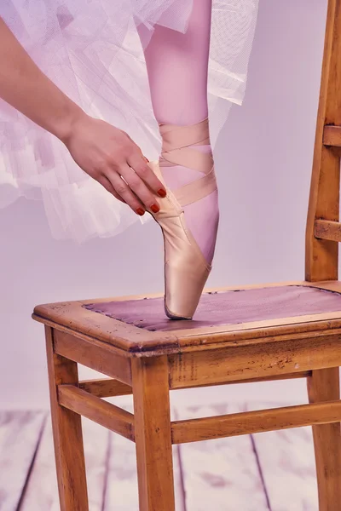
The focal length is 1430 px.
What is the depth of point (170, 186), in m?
2.085
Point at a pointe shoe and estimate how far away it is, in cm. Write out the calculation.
Position in the image: (173, 220)
Edges: (182, 318), (185, 126)
Apparent size = √((185 - 182)² + (318 - 126)²) = 192 px
Real size ≈ 28.0 cm
Depth = focal length · real size / apparent size = 1430 · 28.0 / 192 = 208.5 cm
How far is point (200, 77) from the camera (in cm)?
208.9
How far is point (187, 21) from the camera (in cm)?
206.4
